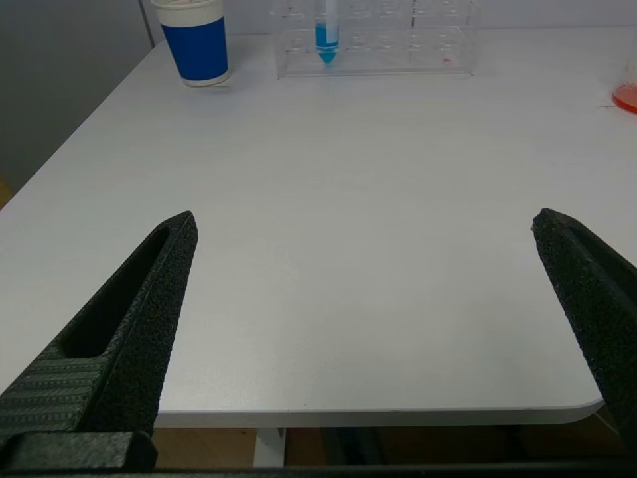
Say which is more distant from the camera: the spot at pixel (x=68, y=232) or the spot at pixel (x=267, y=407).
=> the spot at pixel (x=68, y=232)
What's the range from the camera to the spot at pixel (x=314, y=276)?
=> 28.1 centimeters
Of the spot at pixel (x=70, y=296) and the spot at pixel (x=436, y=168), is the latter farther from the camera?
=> yes
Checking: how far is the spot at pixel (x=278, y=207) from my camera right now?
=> 33.7 centimeters
